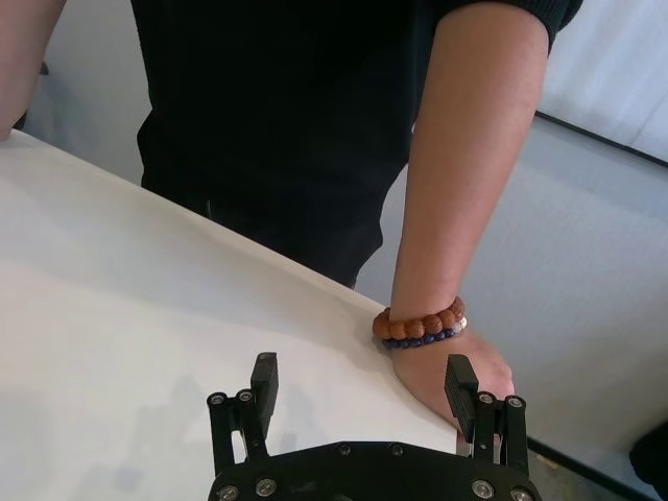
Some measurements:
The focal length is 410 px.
The spot at pixel (103, 185) closer than the spot at pixel (286, 305)? Answer yes or no.

no

What's the distance between the spot at pixel (416, 344) and the spot at pixel (103, 185)?

about 14.0 inches

I want to know how far the spot at pixel (606, 307) is from the spot at pixel (658, 225).

about 10.4 inches

Tell me by how much the spot at pixel (658, 225) is farther from the camera than the spot at pixel (268, 130).

about 26.2 inches

What is the depth value of the spot at pixel (258, 113)?

about 15.8 inches

